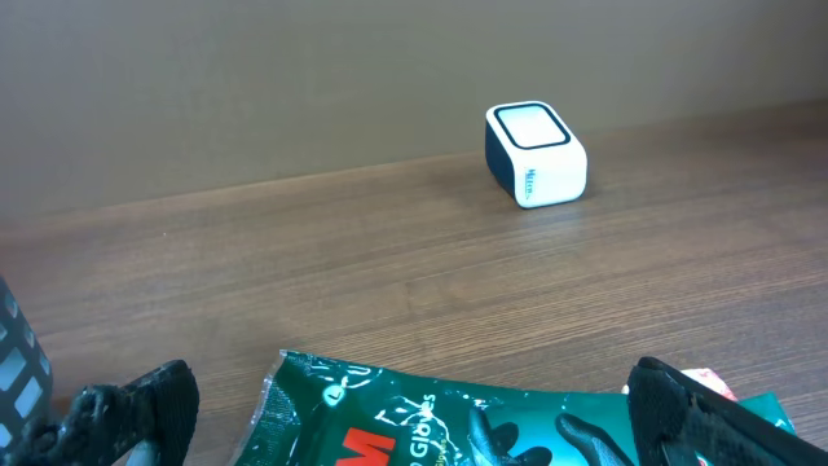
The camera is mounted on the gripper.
[request] Tell me the end-effector-frame translation to the packet. Give it in centimeters.
[reply] Left 4.2 cm, down 13.8 cm, forward 11.0 cm.
